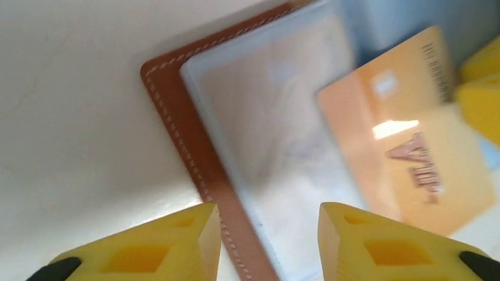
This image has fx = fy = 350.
- TCP lateral offset to the open card holder @ (176, 110): 0.03 metres left
- forward distance from fingertips along the gripper's axis to the open card holder @ (176, 110): 0.04 metres
